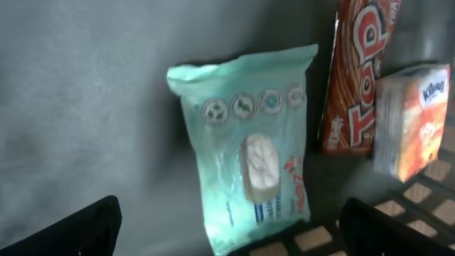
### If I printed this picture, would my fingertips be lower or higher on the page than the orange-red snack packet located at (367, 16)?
lower

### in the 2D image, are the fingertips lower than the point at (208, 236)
no

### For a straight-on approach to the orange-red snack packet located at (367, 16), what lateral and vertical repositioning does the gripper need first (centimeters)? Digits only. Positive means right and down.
(8.3, -7.2)

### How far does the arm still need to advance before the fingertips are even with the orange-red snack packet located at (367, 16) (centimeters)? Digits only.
8.1

